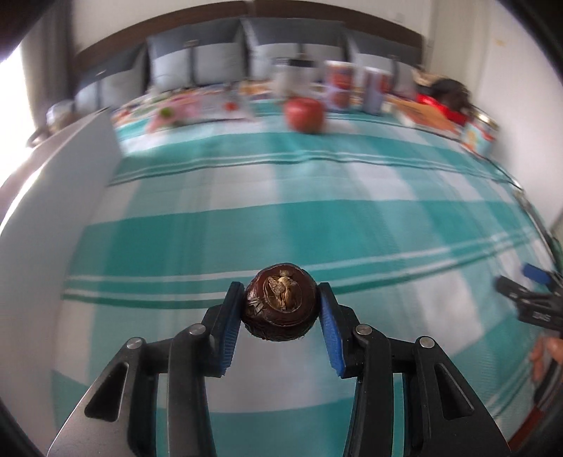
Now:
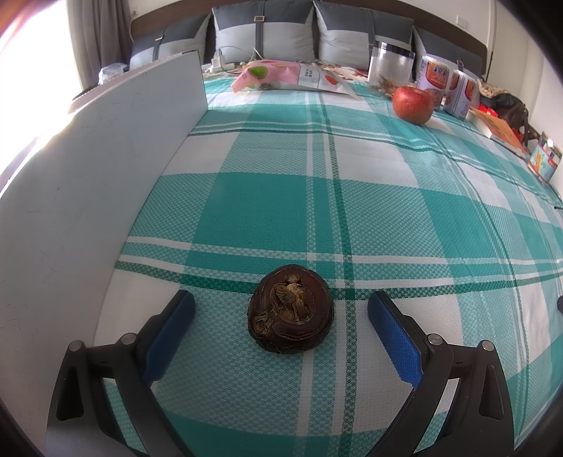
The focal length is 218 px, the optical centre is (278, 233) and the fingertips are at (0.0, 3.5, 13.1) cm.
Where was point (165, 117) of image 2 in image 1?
[83, 179]
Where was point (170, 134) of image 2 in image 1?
[89, 190]
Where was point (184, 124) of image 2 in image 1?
[101, 179]
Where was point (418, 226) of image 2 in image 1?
[267, 241]
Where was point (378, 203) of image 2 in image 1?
[232, 226]
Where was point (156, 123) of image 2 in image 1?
[76, 186]
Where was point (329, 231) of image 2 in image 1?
[183, 257]
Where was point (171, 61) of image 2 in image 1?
[88, 125]
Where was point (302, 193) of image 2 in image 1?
[169, 229]
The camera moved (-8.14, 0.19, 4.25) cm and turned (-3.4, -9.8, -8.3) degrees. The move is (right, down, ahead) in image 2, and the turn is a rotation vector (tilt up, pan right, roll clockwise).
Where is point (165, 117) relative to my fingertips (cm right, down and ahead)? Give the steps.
Same point in image 1: (83, 179)
Lens distortion: too large to triangulate
Depth by eye ≈ 16.8 cm
Right of the camera ≈ -10.9 cm
Down from the camera ≈ -11.1 cm
From the fingertips = (right, down, depth) − fingertips = (-10.9, -11.1, 16.8) − (0.0, 3.5, 13.1) = (-10.9, -14.6, 3.7) cm
Between the fingers? no
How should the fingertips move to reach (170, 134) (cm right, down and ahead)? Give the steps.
Same point in image 1: (89, 190)
Lens distortion: too large to triangulate
Depth by eye ≈ 18.3 cm
Right of the camera ≈ -10.8 cm
Down from the camera ≈ -9.9 cm
From the fingertips = (right, down, depth) − fingertips = (-10.8, -9.9, 18.3) − (0.0, 3.5, 13.1) = (-10.8, -13.4, 5.2) cm
Between the fingers? no
